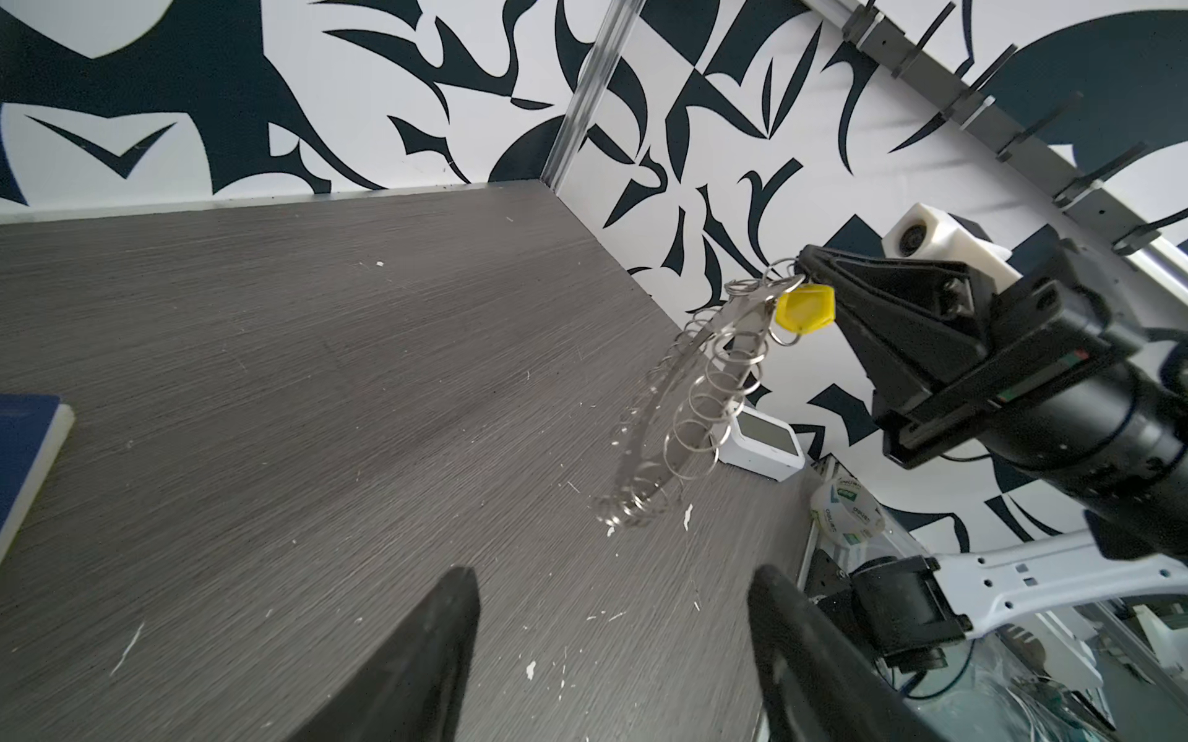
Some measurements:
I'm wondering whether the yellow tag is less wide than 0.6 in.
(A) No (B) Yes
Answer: (A)
